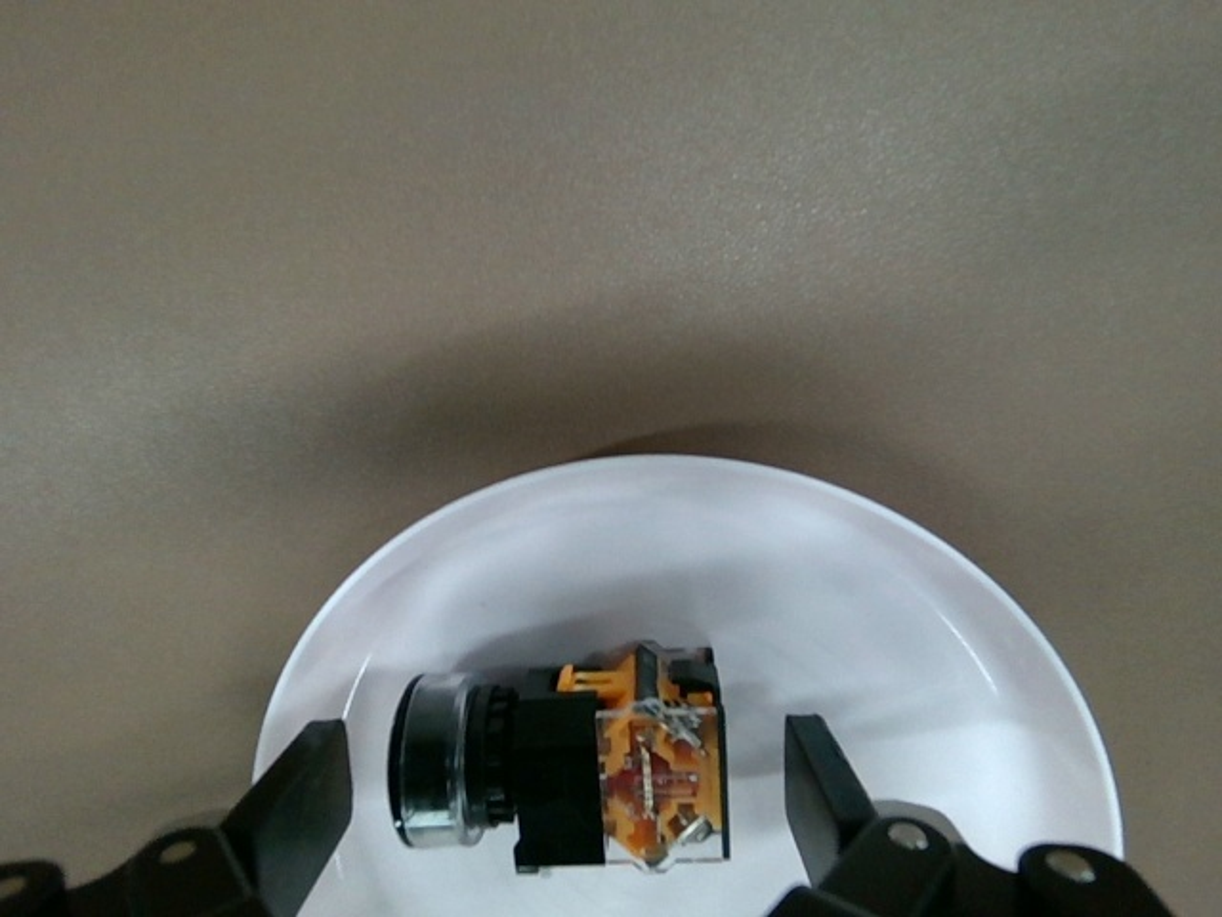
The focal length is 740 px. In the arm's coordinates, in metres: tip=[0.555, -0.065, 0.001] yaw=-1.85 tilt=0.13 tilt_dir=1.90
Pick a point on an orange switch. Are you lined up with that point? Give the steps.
Orange switch: pixel (564, 765)
Where the gripper would land: (566, 730)
Gap right in the image ≈ 0.002 m
Gap up in the image ≈ 0.002 m
Image right, in the arm's axes = (cos(yaw), sin(yaw)) = (cos(-1.85), sin(-1.85)) = (-0.276, -0.961)
Image up, in the arm's axes = (-sin(yaw), cos(yaw)) = (0.961, -0.276)
Move = gap right × image right + gap up × image up = 0.002 × (-0.276, -0.961) + 0.002 × (0.961, -0.276) = (0.001, -0.002) m
Target = tip + move = (0.555, -0.065) + (0.001, -0.002) = (0.556, -0.067) m
Distance to move = √(0.001² + (-0.002)²) = 0.002 m
Lined up (within 0.02 m)? 0.002 < 0.02, so yes
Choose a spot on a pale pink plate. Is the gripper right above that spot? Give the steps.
Pale pink plate: pixel (764, 556)
Where the gripper would land: (566, 730)
Gap right in the image ≈ 0.043 m
Gap up in the image ≈ 0.039 m
Image right, in the arm's axes = (cos(yaw), sin(yaw)) = (cos(-1.85), sin(-1.85)) = (-0.276, -0.961)
Image up, in the arm's axes = (-sin(yaw), cos(yaw)) = (0.961, -0.276)
Move = gap right × image right + gap up × image up = 0.043 × (-0.276, -0.961) + 0.039 × (0.961, -0.276) = (0.026, -0.052) m
Target = tip + move = (0.555, -0.065) + (0.026, -0.052) = (0.581, -0.117) m
Distance to move = √(0.026² + (-0.052)²) = 0.058 m
Lined up (within 0.02 m)? 0.058 ≥ 0.02, so no
